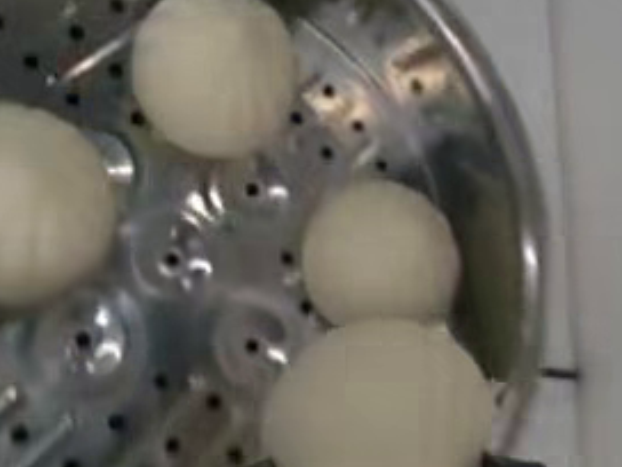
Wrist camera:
The extra depth of the surface at column 559, row 69 over the surface at column 492, row 149 is 30.9 cm.
The surface at column 444, row 181 is at a depth of 35.9 cm.
The actual distance between the surface at column 492, row 149 and the surface at column 559, row 69 is close to 35.1 cm.
In the real scene, the surface at column 12, row 381 and the surface at column 367, row 207 are separated by 16.0 cm, point to point.
In camera coordinates, the surface at column 266, row 271 has a depth of 34.3 cm.
Looking through the camera, the surface at column 511, row 156 is about 33.4 cm away.
